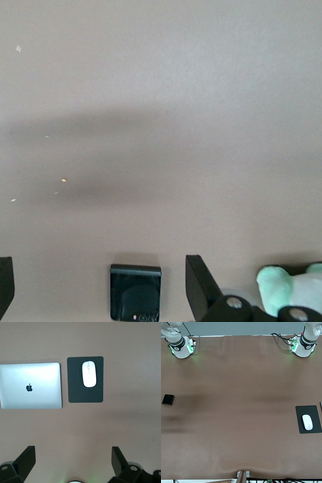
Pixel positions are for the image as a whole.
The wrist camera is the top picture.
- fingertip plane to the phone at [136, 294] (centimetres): 22.8
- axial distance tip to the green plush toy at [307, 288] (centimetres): 14.9
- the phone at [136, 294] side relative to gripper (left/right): right
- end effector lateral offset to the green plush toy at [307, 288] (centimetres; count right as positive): 22.5
